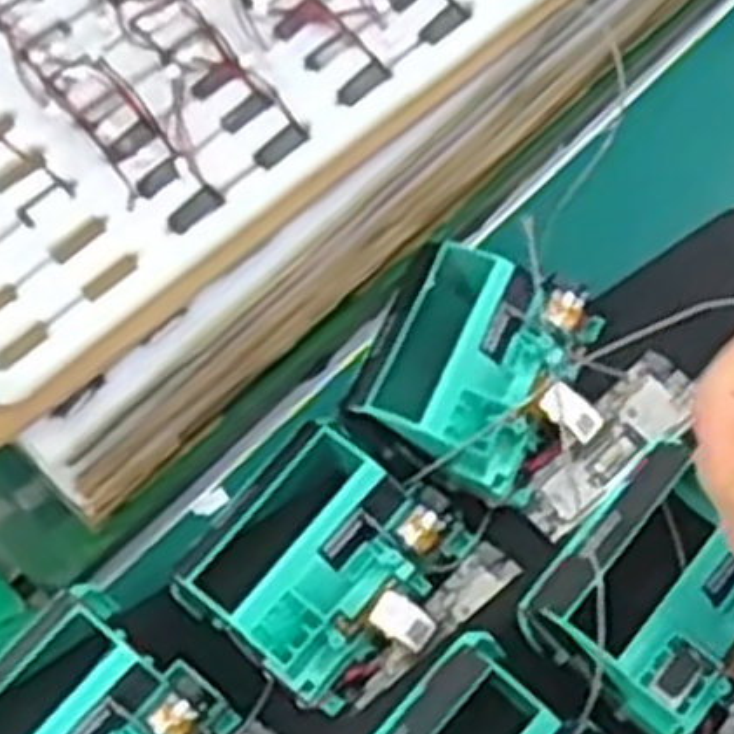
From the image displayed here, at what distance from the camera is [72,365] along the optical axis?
15.82 inches

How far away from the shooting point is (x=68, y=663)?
0.42 m

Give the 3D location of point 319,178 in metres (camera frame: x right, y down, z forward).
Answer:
(-0.013, -0.054, 0.408)

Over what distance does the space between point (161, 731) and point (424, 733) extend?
79 millimetres

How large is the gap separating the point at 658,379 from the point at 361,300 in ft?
0.33

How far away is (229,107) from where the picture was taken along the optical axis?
416 mm

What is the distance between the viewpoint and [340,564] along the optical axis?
0.40 metres

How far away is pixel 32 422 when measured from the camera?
15.80 inches

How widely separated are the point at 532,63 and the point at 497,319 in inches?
3.24

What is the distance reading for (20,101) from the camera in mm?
424

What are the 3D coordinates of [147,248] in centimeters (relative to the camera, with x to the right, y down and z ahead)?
(-6.2, -3.4, 40.5)

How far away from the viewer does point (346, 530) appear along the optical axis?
39.7cm

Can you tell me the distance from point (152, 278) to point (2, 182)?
2.14 inches

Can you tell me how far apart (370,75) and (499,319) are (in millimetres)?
81

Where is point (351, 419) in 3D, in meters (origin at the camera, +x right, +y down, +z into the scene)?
(-0.004, 0.016, 0.420)

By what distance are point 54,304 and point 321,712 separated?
140 millimetres

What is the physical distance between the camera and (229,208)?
40.6cm

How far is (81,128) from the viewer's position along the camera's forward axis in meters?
0.42
